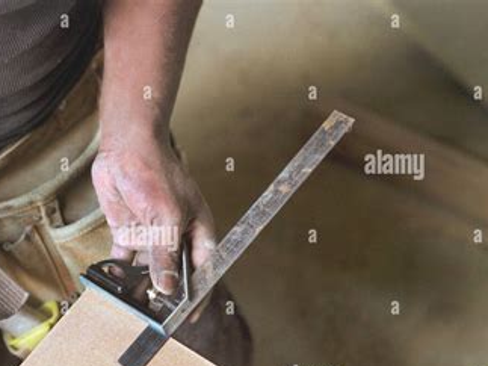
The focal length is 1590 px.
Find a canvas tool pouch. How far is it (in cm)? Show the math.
Position in the image: (40, 200)
Endpoints: (15, 279), (94, 61)
Size in the image = √((94 - 15)² + (279 - 61)²) = 232 px
Real size ≈ 24.2 cm
Depth = focal length × real size / size in the image = 1590 × 24.2 / 232 = 165.9 cm
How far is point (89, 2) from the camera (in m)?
1.592
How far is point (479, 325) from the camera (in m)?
1.750
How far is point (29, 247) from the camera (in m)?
1.676
